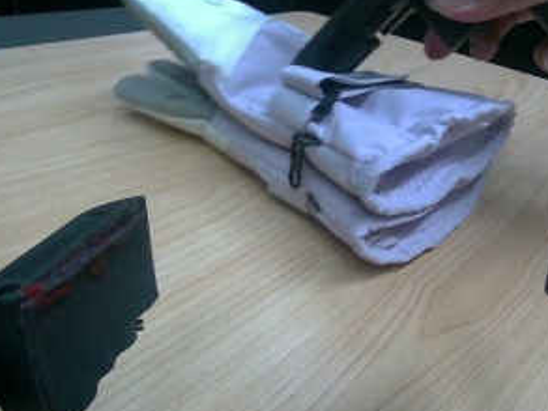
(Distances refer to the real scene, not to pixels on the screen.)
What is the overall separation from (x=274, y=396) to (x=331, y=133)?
0.105 metres

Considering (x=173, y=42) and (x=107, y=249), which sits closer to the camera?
(x=107, y=249)

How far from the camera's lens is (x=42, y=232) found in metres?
0.201

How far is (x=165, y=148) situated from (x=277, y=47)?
0.097m

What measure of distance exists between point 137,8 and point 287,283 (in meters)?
0.188

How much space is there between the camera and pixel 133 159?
25.6 centimetres

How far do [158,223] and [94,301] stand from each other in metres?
0.141

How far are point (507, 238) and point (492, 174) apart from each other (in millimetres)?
66

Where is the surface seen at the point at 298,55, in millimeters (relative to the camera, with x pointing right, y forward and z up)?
(13, 210, 78)

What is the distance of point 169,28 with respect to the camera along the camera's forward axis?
0.237 m

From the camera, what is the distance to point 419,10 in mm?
173

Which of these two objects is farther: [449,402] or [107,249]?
[449,402]

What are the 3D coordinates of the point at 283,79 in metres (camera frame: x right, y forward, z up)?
(0.005, 0.197, 0.062)

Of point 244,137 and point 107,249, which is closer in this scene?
point 107,249

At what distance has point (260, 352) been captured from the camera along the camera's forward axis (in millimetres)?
148

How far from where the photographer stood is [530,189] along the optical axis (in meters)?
0.234

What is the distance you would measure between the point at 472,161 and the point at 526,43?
1.154 feet

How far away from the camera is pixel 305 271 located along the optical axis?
180mm

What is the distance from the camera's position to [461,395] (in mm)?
133

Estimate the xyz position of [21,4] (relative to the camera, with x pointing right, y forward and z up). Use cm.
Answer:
(-62.4, 106.0, 50.0)

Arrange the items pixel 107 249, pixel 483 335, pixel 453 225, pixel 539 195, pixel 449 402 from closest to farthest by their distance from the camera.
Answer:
pixel 107 249 < pixel 449 402 < pixel 483 335 < pixel 453 225 < pixel 539 195

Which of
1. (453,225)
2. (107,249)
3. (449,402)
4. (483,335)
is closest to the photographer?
(107,249)

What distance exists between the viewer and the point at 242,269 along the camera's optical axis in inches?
7.14
